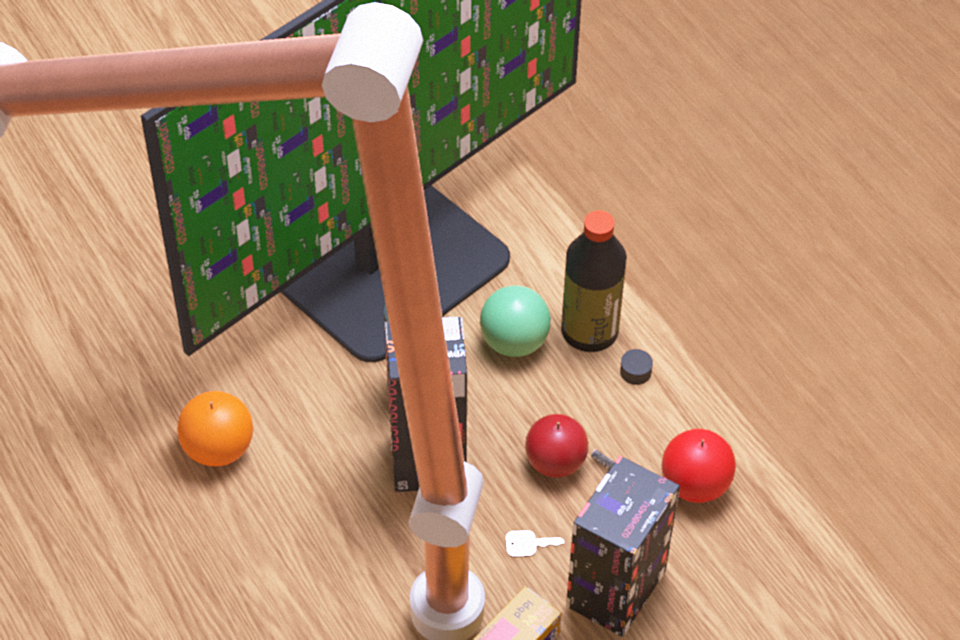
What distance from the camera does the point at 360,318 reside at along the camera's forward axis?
209.6 cm

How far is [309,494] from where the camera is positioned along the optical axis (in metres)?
1.972

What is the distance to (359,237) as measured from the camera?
2099mm

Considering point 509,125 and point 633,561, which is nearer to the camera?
point 633,561

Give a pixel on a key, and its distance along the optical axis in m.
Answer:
(527,543), 1.936 m

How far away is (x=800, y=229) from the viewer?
10.530ft

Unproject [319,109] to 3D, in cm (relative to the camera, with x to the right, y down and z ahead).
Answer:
(-15.1, -19.8, 185.9)

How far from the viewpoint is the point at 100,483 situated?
6.488 ft

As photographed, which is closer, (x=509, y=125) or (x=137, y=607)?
(x=137, y=607)

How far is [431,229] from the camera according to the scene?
7.127 feet

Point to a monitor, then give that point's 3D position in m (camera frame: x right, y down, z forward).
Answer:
(304, 178), at (-0.170, -0.137, 1.910)

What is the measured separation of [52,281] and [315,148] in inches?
16.07

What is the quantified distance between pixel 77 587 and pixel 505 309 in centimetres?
50.9

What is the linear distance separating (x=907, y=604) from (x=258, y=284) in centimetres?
124.3

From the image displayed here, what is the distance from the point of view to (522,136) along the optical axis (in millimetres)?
3330

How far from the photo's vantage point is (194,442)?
194.6 centimetres

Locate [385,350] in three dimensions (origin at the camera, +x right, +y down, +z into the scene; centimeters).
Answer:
(-9.9, 3.2, 207.0)

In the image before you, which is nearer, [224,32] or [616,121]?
[224,32]

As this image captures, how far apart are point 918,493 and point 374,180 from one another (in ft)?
5.614
